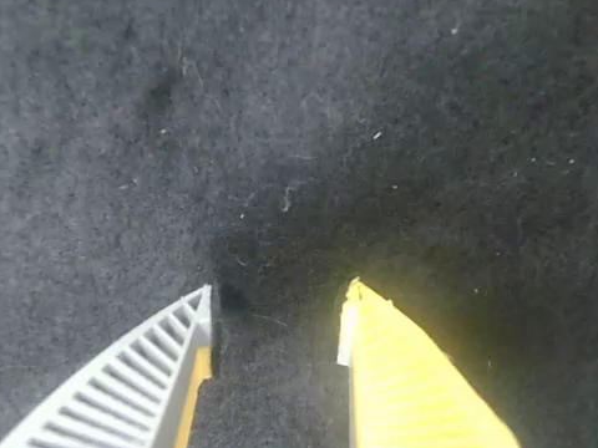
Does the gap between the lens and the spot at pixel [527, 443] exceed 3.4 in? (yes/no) Yes.
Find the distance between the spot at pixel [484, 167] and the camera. About 4.6 in.
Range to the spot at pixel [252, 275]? About 4.9 in.
